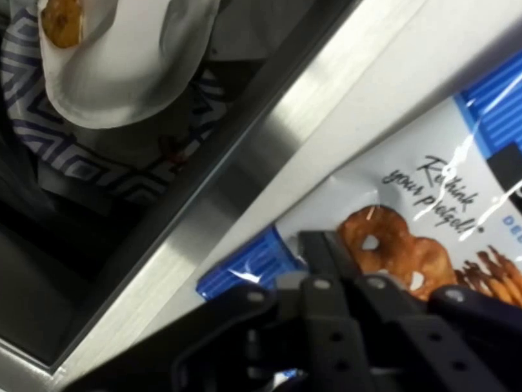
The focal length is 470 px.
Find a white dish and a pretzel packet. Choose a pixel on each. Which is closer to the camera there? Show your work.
White dish: pixel (117, 77), depth ~ 28.1 cm
Pretzel packet: pixel (490, 203), depth ~ 16.0 cm
Depths: 16.0 < 28.1
Closer to the camera: pretzel packet
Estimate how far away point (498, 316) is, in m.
0.111
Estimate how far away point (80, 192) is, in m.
0.360
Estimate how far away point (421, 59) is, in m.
0.159
